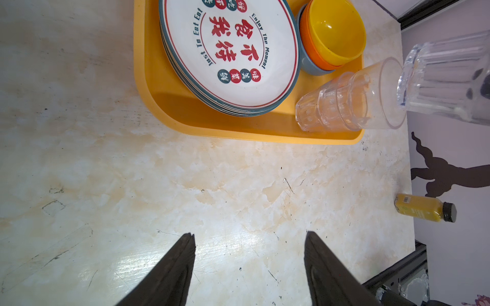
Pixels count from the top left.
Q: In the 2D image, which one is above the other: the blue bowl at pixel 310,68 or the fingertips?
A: the blue bowl at pixel 310,68
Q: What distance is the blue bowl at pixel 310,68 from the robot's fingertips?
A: 29.4 cm
